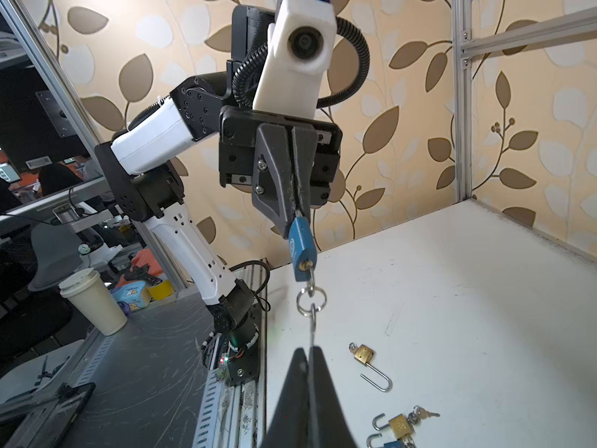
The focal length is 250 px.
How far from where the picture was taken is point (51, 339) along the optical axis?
130.3cm

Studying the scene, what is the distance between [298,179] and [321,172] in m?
0.07

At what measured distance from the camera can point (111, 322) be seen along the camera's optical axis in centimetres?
78.6

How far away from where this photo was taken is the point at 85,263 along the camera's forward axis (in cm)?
123.6

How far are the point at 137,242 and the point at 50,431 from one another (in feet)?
3.07

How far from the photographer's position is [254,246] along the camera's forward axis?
0.87m

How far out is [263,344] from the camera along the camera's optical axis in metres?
0.58

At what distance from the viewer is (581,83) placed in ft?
1.46

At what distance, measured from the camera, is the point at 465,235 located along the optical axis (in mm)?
673

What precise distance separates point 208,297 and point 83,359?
1.739 ft

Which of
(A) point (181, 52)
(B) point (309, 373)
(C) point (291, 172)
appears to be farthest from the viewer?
(A) point (181, 52)

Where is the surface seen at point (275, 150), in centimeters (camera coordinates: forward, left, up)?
(17.4, 1.5, 4.8)

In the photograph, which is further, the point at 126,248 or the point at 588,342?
the point at 126,248

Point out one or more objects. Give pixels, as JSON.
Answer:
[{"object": "spare key", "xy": [312, 329]}, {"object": "ring", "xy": [312, 299]}]

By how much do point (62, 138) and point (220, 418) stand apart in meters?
0.84

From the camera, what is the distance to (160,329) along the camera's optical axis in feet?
2.45

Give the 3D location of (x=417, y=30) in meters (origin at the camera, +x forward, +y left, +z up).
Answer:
(0.663, -0.327, 0.498)
